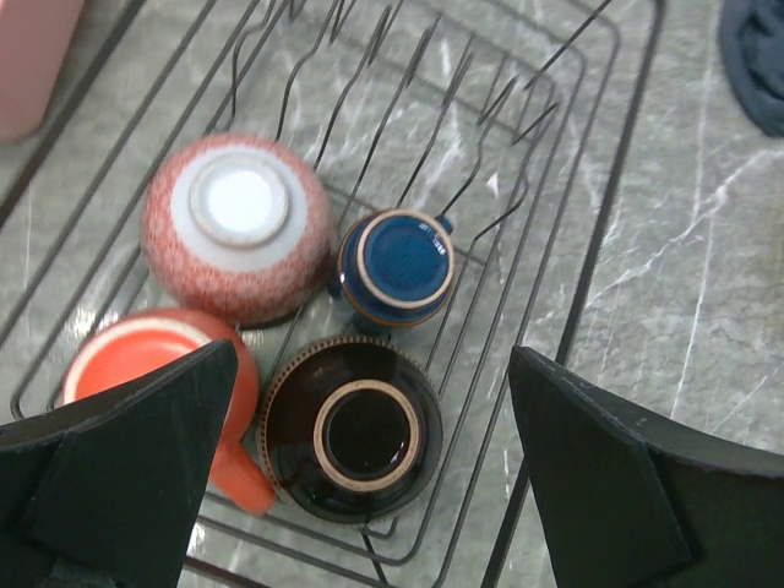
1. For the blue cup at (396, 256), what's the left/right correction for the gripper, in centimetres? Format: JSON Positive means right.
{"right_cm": 0.8}
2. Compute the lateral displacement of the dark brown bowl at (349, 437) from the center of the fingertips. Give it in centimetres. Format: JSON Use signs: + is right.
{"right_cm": -1.4}
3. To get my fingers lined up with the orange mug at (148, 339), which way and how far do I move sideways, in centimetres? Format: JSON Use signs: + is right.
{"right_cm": -8.5}
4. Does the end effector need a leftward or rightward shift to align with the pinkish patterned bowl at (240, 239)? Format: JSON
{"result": "left"}
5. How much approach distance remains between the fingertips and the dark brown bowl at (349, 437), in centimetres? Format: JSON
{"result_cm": 1.5}
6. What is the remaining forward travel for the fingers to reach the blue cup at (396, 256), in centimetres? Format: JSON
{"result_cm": 8.5}
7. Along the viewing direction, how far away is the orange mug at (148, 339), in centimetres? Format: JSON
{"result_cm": 18.0}
